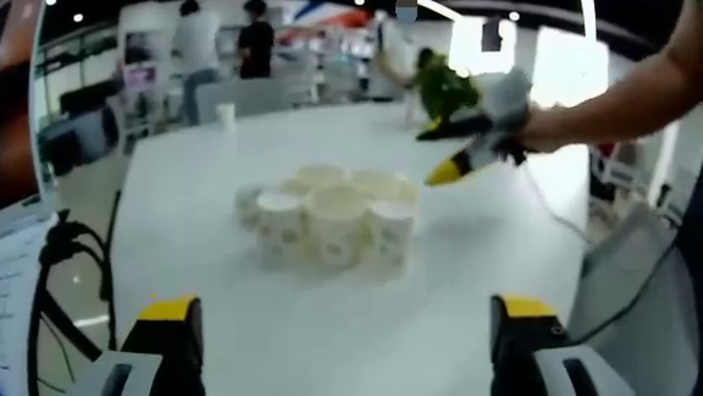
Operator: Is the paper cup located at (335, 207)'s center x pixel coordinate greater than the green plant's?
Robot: No.
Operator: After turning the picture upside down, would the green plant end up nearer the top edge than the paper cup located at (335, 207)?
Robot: No.
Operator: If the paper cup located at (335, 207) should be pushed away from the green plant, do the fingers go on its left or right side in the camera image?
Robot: Right.
